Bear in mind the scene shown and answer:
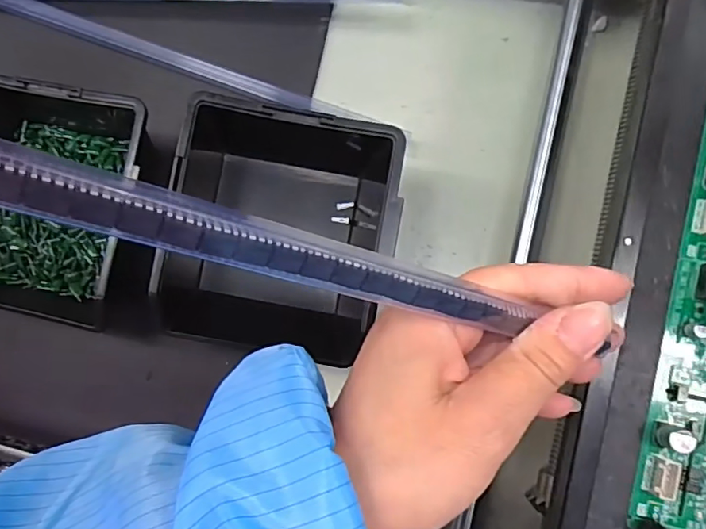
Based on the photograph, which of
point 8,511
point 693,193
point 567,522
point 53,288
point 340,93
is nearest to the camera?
point 8,511

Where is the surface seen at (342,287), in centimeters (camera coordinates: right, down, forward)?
(-0.3, 0.7, 15.3)

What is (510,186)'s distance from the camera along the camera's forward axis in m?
0.368

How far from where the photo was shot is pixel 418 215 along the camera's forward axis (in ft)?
1.187

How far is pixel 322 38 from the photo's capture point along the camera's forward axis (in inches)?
14.46

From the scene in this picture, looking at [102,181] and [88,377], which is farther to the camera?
[88,377]

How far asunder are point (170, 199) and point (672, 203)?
22.4 centimetres

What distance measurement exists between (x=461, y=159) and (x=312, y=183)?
9.9 cm

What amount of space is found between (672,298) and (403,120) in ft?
0.621

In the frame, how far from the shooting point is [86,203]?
0.362 feet

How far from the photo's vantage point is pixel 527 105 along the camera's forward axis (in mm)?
371

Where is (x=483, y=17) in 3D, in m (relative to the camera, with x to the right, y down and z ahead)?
(0.084, -0.163, 0.375)

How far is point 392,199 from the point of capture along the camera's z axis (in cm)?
29.8

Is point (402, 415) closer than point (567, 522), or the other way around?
point (402, 415)

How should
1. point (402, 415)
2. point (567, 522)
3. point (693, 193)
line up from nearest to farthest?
point (402, 415)
point (567, 522)
point (693, 193)

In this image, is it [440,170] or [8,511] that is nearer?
[8,511]

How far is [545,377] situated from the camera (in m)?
0.178

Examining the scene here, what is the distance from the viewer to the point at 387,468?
0.163m

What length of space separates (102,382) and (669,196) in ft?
1.112

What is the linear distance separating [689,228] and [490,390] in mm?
140

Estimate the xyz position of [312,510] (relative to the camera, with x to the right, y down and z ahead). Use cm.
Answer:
(-1.2, 6.8, 14.7)

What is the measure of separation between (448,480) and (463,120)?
0.865ft

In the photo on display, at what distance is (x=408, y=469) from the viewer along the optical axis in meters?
0.163
